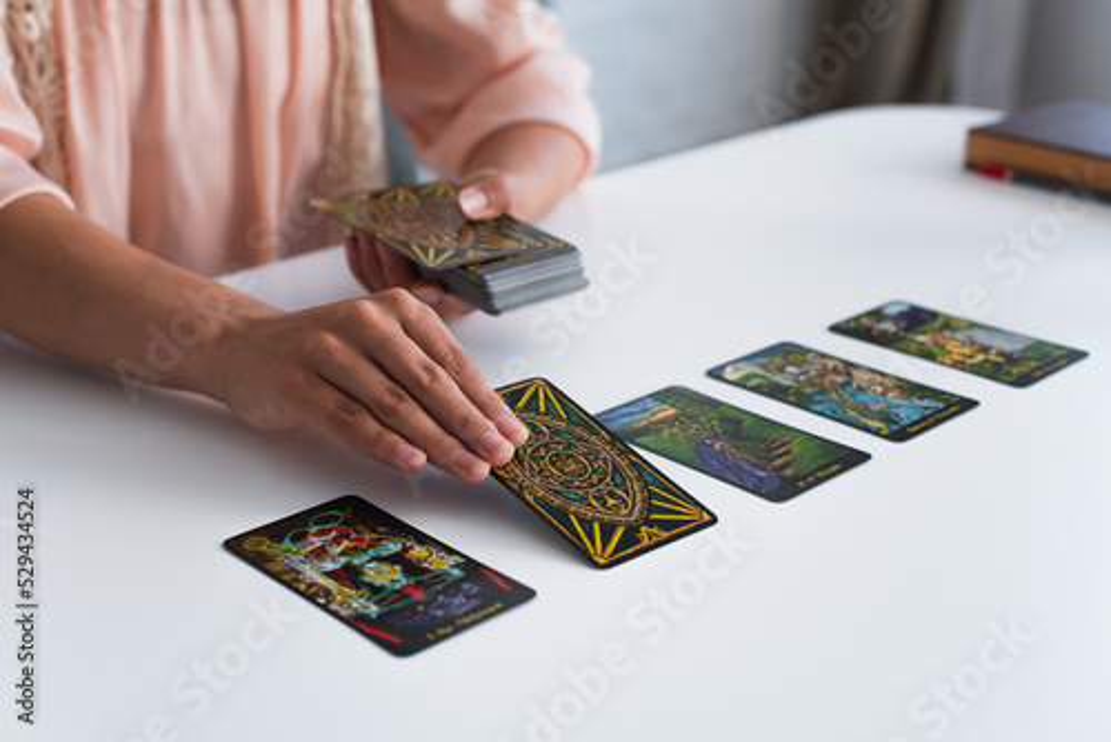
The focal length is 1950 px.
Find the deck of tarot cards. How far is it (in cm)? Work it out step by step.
Position in the image: (465, 245)
Edges: (314, 201), (583, 287)
Size in the image = √((583 - 314)² + (287 - 201)²) = 282 px
Real size ≈ 14.0 cm
Distance from the camera = focal length · real size / size in the image = 1950 · 14.0 / 282 = 96.8 cm
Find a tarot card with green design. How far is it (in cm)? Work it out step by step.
Position in the image: (729, 443)
Edges: (598, 414), (865, 460)
Size in the image = √((865 - 598)² + (460 - 414)²) = 271 px
Real size ≈ 11.8 cm
Distance from the camera = focal length · real size / size in the image = 1950 · 11.8 / 271 = 84.9 cm
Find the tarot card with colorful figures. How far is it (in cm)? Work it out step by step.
Position in the image: (378, 574)
Edges: (229, 538), (529, 598)
Size in the image = √((529 - 229)² + (598 - 538)²) = 306 px
Real size ≈ 11.8 cm
Distance from the camera = focal length · real size / size in the image = 1950 · 11.8 / 306 = 75.2 cm
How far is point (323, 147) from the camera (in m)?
1.251
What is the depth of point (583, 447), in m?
0.826
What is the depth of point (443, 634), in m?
0.717
